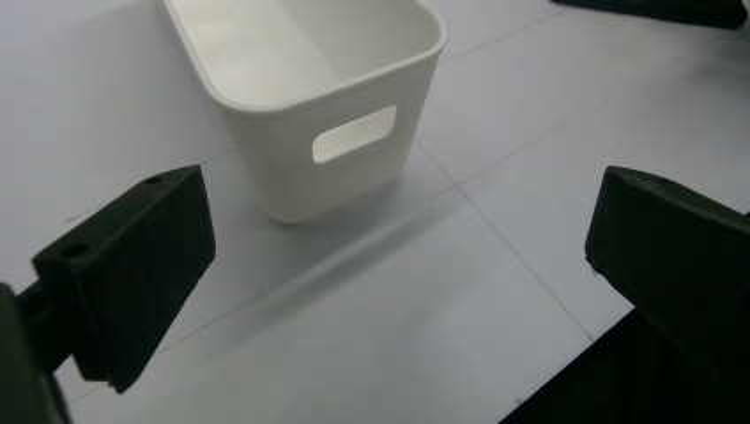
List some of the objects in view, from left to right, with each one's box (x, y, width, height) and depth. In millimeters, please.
black object: [0, 166, 216, 226], 72 mm
white plastic bin: [163, 0, 285, 223], 135 mm
black object: [504, 168, 246, 256], 84 mm

